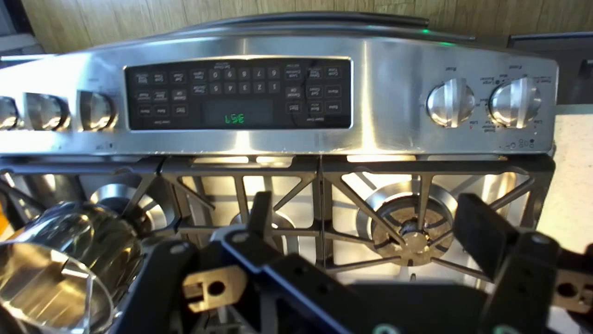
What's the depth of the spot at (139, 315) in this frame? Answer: 8.2 cm.
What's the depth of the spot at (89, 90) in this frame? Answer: 44.5 cm.
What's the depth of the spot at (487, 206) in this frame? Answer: 14.1 cm.
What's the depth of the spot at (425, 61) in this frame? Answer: 39.6 cm.
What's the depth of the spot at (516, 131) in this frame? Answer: 40.3 cm.
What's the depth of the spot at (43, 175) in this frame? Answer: 47.9 cm.
